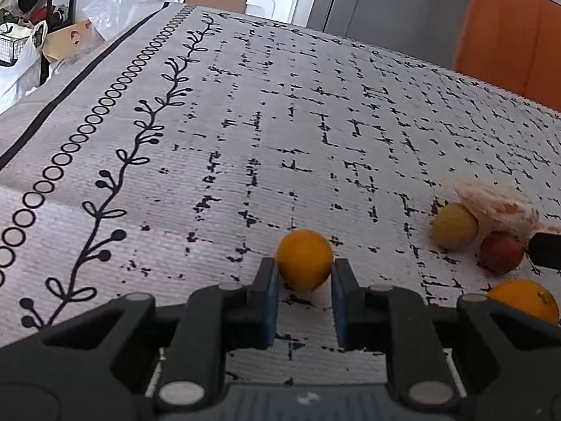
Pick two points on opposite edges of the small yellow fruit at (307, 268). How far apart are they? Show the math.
True size ≈ 2.1 cm
Endpoints: (295, 230), (315, 289)
Size in the image = √((315 - 295)² + (289 - 230)²) = 62 px
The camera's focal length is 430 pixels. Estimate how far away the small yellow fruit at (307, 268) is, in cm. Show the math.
Distance from the camera = focal length · true size / size in the image = 430 · 2.1 / 62 = 14.6 cm
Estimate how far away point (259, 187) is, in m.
0.205
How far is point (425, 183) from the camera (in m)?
0.250
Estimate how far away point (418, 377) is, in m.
0.064
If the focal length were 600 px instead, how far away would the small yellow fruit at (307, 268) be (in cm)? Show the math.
Distance from the camera = focal length · true size / size in the image = 600 · 2.1 / 62 = 20.3 cm
